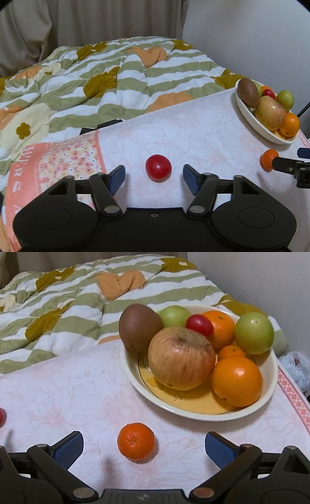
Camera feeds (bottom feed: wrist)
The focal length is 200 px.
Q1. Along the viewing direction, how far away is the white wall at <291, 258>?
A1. about 507 millimeters

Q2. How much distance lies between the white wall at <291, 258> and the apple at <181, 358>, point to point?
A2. about 691 millimeters

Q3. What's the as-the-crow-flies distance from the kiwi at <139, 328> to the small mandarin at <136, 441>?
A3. about 124 millimeters

